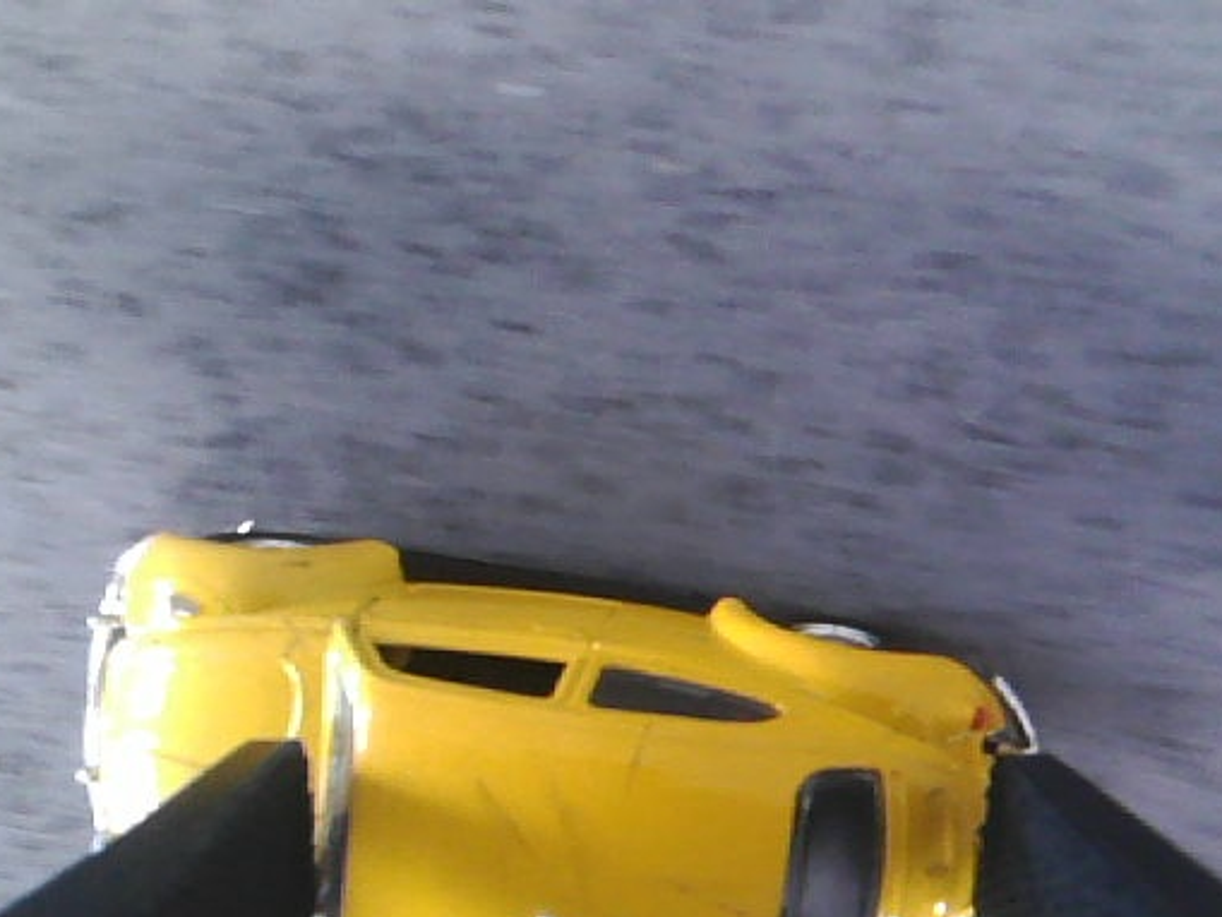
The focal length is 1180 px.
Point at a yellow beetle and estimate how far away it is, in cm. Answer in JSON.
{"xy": [615, 826], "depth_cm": 11.0}
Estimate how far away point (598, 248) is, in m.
0.143
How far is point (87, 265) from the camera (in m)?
0.154
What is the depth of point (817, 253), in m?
0.139
